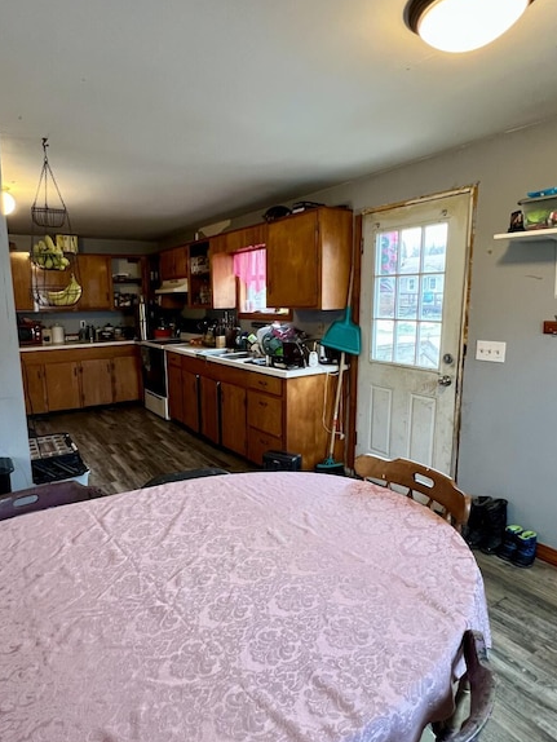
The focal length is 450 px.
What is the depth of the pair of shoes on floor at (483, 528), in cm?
253.9
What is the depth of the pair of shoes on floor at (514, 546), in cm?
241.8
